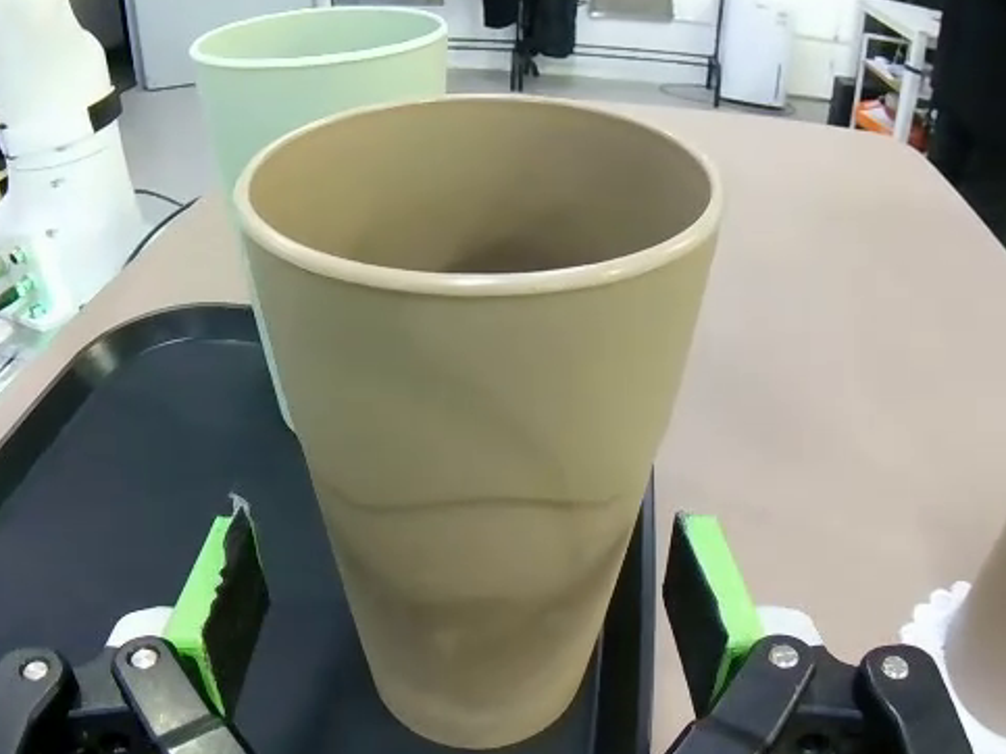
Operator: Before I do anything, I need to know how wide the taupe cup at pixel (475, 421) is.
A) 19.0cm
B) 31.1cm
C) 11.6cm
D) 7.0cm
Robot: D
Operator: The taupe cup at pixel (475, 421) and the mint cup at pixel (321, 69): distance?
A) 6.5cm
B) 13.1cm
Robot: B
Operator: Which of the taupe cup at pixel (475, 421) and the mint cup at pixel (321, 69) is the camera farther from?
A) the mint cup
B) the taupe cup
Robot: A
